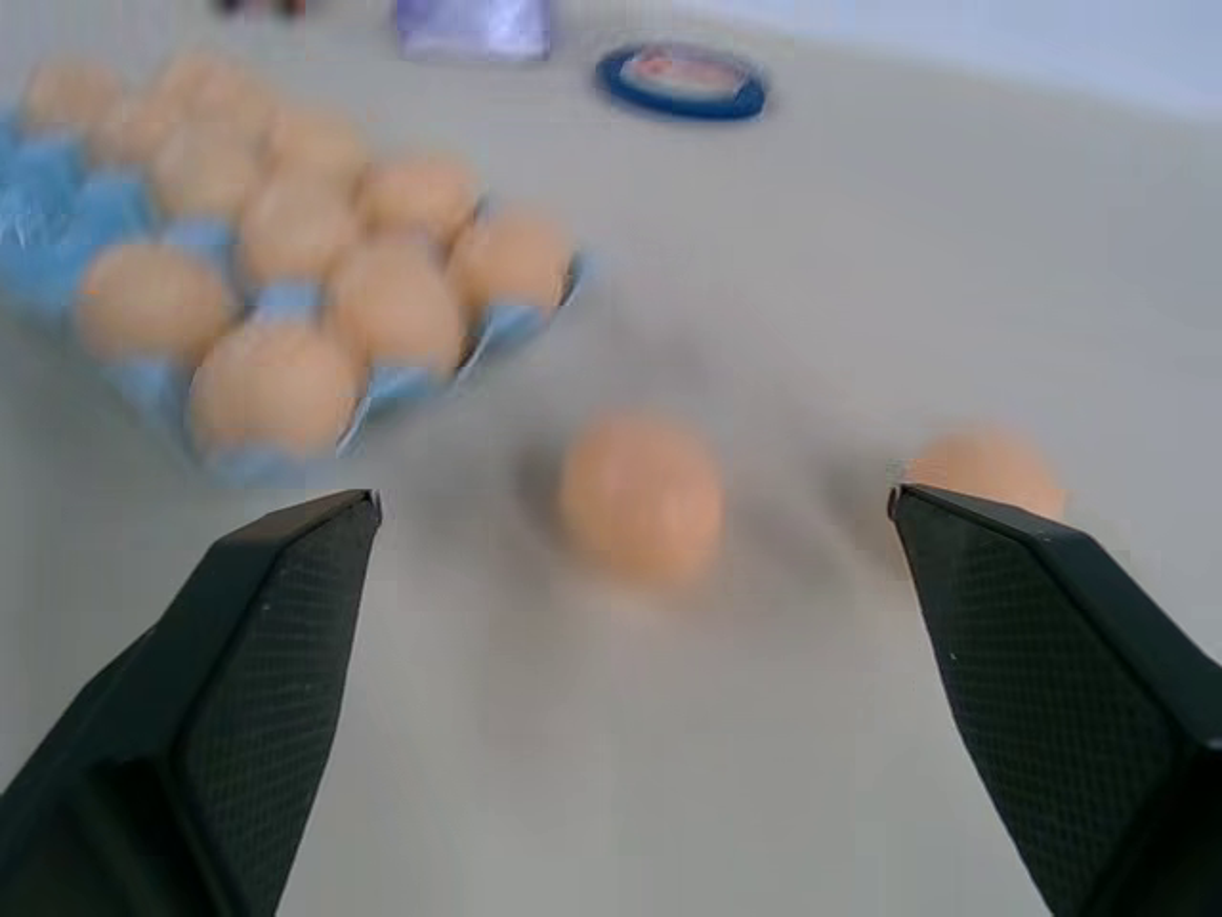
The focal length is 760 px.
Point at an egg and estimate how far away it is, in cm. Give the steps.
Location: (642, 501)
Opposite edges: (559, 487), (722, 510)
Size in the image = √((722 - 559)² + (510 - 487)²) = 165 px
Real size ≈ 4.1 cm
Depth = focal length × real size / size in the image = 760 × 4.1 / 165 = 18.9 cm
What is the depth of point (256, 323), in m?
0.21
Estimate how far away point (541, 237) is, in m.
0.26
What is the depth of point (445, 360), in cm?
22.8
